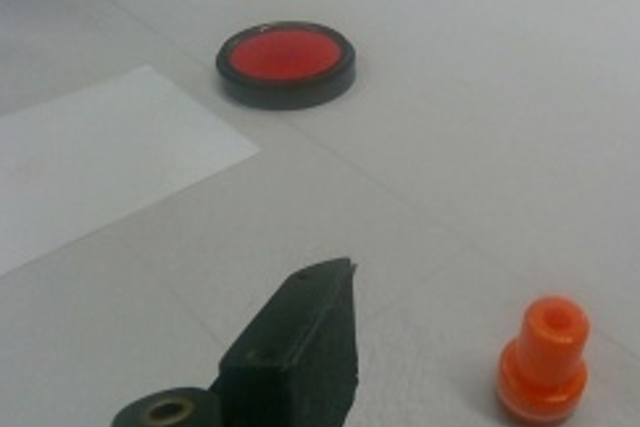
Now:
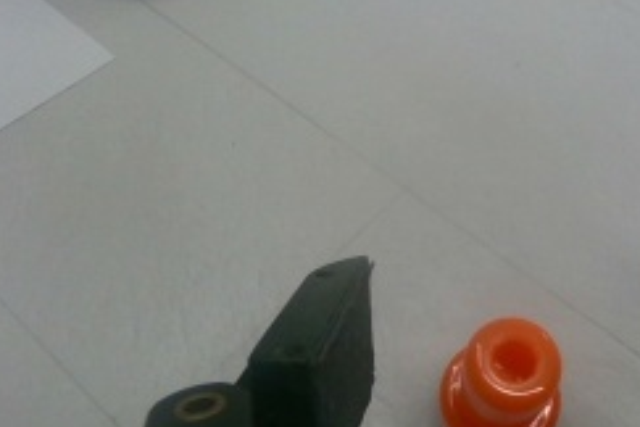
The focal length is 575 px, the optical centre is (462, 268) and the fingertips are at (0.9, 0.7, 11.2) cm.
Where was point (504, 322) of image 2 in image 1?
[547, 297]
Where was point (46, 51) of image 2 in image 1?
[211, 145]
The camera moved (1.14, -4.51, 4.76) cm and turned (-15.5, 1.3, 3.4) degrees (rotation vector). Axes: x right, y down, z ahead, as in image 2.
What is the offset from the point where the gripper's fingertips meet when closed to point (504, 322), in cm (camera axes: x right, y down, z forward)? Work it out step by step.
Same point in image 1: (547, 297)
Lens distortion: small
Without the rotation = (547, 297) rotated by (15.5, -1.3, -3.4) degrees = (532, 135)
Parallax in y = 135 − 322 = -187 px
Pixels from centre = 135 − 268 = -133 px
Depth = (focal length × move down − pixels from centre × move ahead) / parallax = (575 × (-4.51) − (-133) × 4.76) / (-187) = (-2593.25 − (-633.08)) / (-187) = -1960.17 / (-187) = 10.5 cm
Right of the camera = (x − centre x) × depth / focal length = (504 − 462) × 10.5 / 575 = 0.8 cm
Down from the camera = (y − centre y) × depth / focal length = (322 − 268) × 10.5 / 575 = 1.0 cm
From the fingertips = (right, down, depth) − fingertips = (0.8, 1.0, 10.5) − (0.9, 0.7, 11.2) = (-0.1, 0.3, -0.7) cm
Between the fingers? yes
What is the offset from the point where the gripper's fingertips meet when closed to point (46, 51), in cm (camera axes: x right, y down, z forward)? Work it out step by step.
Same point in image 1: (211, 145)
Lens distortion: small
Without the rotation = (211, 145) rotated by (15.5, -1.3, -3.4) degrees = (157, -17)
Parallax in x = 157 − 46 = 111 px
Pixels from centre = 157 − 462 = -305 px
Depth = (focal length × move right − pixels from centre × move ahead) / parallax = (575 × 1.14 − (-305) × 4.76) / 111 = (655.5 − (-1451.8)) / 111 = 2107.3 / 111 = 19.0 cm
Right of the camera ≈ -13.9 cm
Down from the camera ≈ -7.3 cm
From the fingertips = (right, down, depth) − fingertips = (-13.9, -7.3, 19.0) − (0.9, 0.7, 11.2) = (-14.8, -8.0, 7.8) cm
Between the fingers? no
